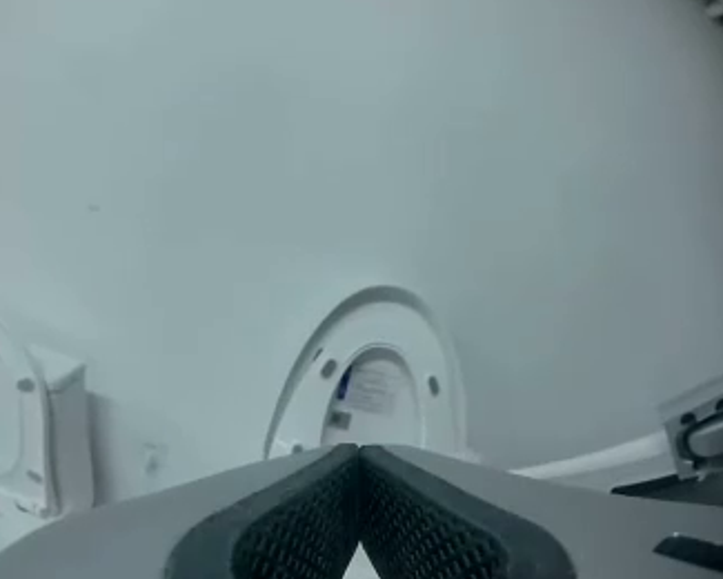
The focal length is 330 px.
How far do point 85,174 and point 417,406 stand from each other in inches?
37.28

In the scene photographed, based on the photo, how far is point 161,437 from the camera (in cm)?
76.6

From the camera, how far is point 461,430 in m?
0.70

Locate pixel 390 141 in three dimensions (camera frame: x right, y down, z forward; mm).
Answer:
(69, -346, 743)

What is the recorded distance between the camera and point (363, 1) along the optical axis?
676 millimetres

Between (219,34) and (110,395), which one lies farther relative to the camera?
(110,395)

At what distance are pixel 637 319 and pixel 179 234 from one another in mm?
1367

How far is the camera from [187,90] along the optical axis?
2.142 feet

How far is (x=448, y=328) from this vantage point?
83.4 centimetres

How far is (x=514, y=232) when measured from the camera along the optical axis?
0.82 meters

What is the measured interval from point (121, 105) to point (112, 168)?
15.4cm

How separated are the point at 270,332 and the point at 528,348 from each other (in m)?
0.69

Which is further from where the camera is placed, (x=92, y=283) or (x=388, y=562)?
(x=92, y=283)

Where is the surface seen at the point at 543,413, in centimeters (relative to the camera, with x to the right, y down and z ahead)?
(55.4, 37.7, 92.8)

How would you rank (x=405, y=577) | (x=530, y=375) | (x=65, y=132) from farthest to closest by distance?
(x=530, y=375) > (x=65, y=132) > (x=405, y=577)

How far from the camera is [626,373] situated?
96.5 centimetres

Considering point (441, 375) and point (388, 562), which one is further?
point (441, 375)

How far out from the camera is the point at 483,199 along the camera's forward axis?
0.80 metres

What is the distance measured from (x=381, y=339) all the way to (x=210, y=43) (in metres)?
0.80

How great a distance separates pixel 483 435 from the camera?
90.4 centimetres

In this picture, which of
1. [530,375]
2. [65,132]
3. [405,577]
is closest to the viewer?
[405,577]

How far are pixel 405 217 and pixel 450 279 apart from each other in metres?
0.19

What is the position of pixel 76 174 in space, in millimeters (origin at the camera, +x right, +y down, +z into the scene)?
(-688, -275, 637)
